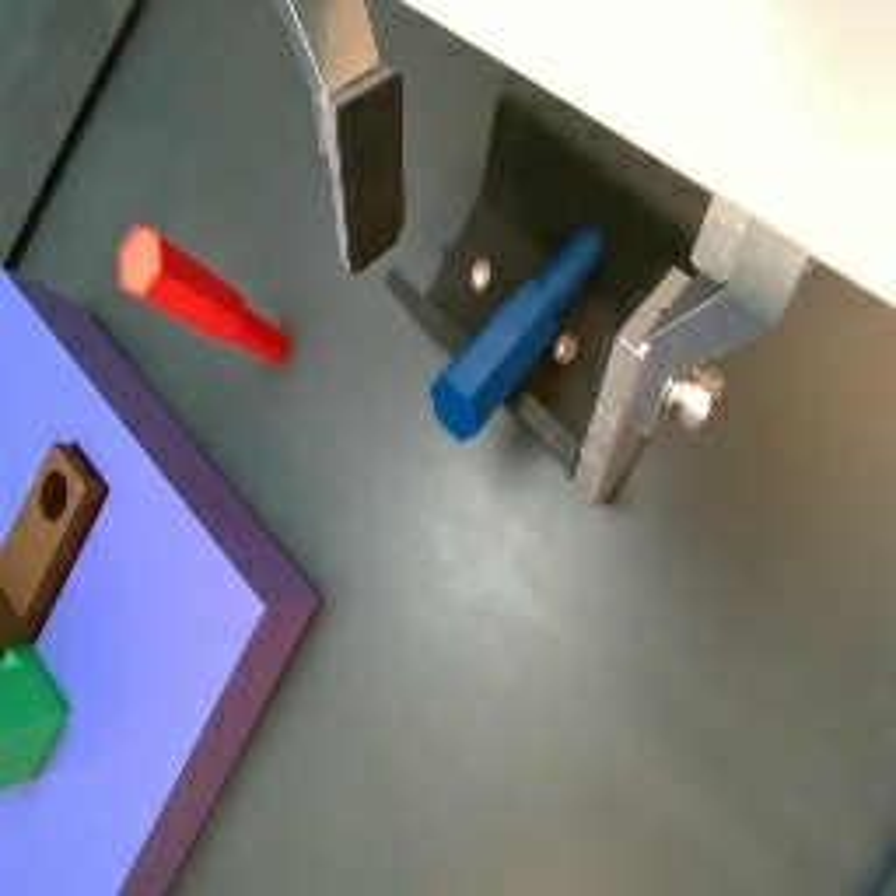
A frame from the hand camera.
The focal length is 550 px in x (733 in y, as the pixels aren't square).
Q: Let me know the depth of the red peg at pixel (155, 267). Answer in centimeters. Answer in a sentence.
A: I'd say 21.7cm.
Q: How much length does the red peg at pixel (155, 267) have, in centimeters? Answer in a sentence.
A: I'd guess 9.8cm.
